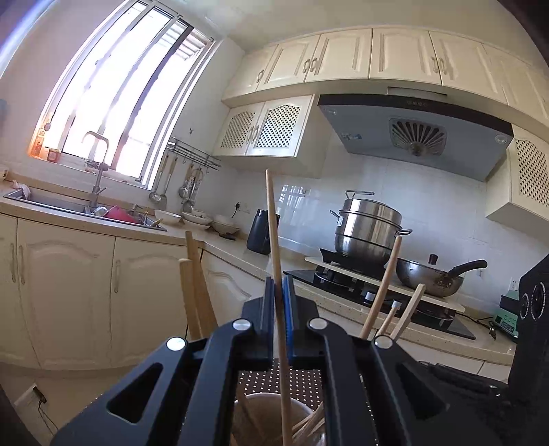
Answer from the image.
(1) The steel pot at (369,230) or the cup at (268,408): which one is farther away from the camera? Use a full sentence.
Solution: From the camera's viewpoint, the farther of the steel pot at (369,230) and the cup at (268,408) is the steel pot.
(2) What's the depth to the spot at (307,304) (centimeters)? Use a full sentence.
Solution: The range from the camera to the spot at (307,304) is 9.6 cm.
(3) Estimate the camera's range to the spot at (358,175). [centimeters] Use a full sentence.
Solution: The z-distance from the camera to the spot at (358,175) is 117.7 cm.
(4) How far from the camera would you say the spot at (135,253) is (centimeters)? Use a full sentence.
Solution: The range from the camera to the spot at (135,253) is 68.1 cm.
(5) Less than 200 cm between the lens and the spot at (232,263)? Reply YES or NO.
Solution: YES
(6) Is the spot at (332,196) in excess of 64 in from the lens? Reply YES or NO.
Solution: NO
